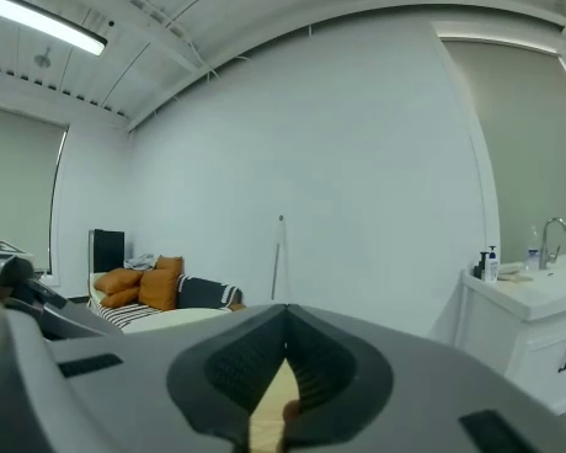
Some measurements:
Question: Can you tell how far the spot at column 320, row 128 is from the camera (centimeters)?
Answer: Roughly 103.0 centimeters.

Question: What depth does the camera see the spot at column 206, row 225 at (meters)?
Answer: Roughly 1.423 meters.

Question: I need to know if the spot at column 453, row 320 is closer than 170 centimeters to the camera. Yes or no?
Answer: Yes.

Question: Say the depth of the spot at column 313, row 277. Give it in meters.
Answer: Roughly 1.025 meters.

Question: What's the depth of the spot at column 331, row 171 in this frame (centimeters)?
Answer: Roughly 99.6 centimeters.

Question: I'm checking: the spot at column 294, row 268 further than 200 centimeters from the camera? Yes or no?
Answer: No.

